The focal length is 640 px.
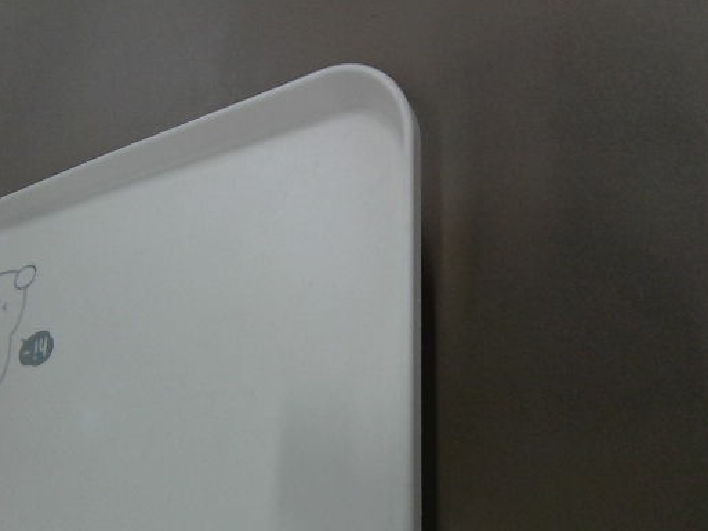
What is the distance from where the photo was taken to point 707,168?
182 millimetres

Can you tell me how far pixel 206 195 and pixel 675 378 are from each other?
19.8 centimetres

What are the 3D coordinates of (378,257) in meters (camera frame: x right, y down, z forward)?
(0.009, -0.003, 0.226)

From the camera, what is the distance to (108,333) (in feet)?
0.962

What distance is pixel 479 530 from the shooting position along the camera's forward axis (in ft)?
0.632

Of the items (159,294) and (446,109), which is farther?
(159,294)

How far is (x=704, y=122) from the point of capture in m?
0.185

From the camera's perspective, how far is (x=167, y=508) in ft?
0.802

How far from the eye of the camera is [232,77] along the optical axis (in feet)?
0.991

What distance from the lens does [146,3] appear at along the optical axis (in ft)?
1.195

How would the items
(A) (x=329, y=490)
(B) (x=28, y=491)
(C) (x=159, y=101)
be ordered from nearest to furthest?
(A) (x=329, y=490), (B) (x=28, y=491), (C) (x=159, y=101)

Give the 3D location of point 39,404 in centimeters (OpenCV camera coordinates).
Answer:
(-15.1, 6.7, 30.7)

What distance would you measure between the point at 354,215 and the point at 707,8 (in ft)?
0.427

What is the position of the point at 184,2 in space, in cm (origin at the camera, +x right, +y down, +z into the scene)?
(-9.2, -14.2, 34.4)

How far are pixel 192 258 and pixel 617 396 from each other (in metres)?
0.178

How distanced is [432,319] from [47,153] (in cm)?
27.6

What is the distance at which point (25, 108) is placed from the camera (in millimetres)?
409

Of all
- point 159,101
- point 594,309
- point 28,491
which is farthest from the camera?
point 159,101

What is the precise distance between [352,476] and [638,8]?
6.97 inches

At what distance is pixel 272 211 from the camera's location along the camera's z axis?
25.8 centimetres

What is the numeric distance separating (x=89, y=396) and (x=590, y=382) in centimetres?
21.6

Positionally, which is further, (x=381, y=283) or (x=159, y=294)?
(x=159, y=294)

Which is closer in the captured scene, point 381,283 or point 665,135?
point 665,135
